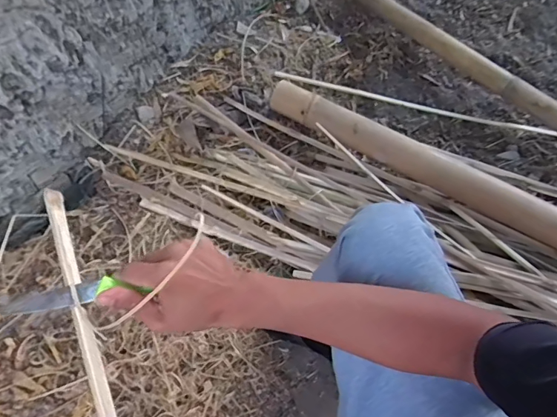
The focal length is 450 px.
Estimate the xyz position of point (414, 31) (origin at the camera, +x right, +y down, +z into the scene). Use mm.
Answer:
(396, -515, 1258)

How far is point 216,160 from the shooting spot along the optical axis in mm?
1064

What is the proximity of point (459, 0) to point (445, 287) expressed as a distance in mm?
1371

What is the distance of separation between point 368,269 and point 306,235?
1.585ft

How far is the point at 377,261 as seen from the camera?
48.4cm

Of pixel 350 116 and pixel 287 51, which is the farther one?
pixel 287 51

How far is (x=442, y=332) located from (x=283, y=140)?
2.534 ft

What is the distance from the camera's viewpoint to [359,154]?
3.622 ft

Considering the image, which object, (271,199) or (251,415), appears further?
(271,199)

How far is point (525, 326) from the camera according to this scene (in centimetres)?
38.0

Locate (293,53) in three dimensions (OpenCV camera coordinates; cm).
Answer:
(4.3, -42.6, 123.0)

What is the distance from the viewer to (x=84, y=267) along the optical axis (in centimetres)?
93.4

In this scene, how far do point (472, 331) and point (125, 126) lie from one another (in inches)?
37.41

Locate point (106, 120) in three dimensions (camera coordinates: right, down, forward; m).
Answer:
(-0.400, -0.208, 1.105)

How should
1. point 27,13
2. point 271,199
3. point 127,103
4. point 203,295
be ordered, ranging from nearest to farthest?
point 203,295 < point 27,13 < point 271,199 < point 127,103

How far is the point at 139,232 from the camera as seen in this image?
0.985 meters

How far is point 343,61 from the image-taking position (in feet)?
4.219

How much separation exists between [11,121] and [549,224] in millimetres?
1118

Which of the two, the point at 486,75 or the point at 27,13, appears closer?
the point at 27,13

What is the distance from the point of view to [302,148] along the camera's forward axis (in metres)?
1.130

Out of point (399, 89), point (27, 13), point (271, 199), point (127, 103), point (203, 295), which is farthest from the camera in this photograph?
point (399, 89)

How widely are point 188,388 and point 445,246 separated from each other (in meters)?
0.589

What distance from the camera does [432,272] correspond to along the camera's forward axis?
48.6 centimetres
